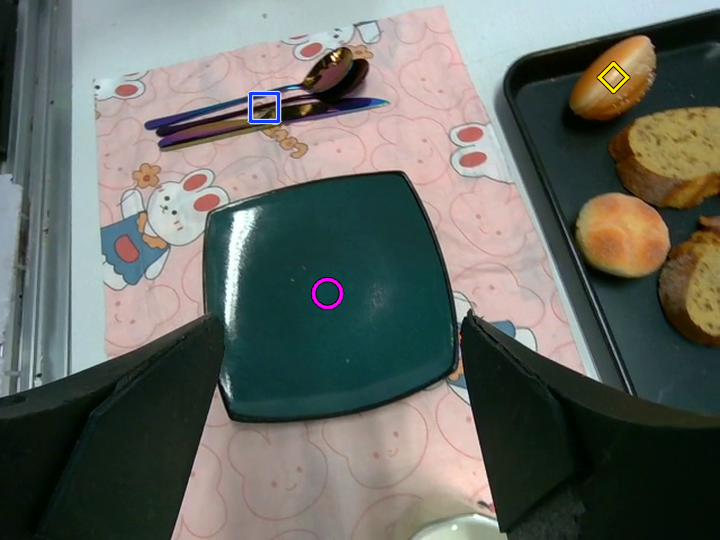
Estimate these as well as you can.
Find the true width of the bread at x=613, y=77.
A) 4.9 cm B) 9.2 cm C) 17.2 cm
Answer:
A
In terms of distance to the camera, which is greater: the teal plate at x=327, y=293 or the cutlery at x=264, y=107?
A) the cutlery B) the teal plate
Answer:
A
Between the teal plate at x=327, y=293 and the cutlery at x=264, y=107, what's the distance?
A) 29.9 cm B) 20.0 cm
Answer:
B
